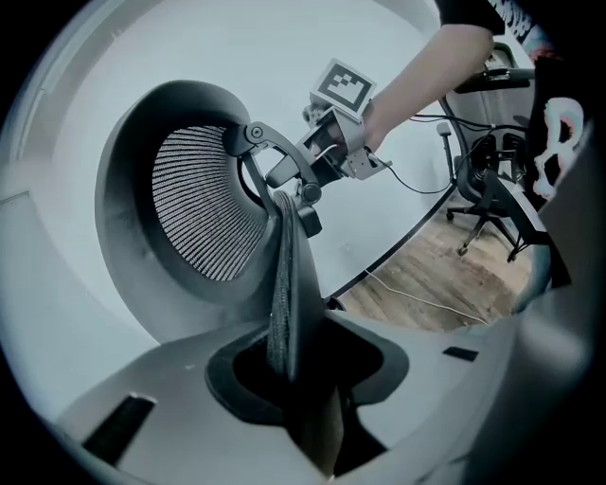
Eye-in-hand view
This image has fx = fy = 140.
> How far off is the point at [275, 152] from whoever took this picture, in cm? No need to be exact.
Close to 57cm.
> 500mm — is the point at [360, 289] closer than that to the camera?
no
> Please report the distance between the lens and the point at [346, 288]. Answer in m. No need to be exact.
About 1.04m from the camera.
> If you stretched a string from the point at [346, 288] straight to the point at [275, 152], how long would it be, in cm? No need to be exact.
It's about 100cm.
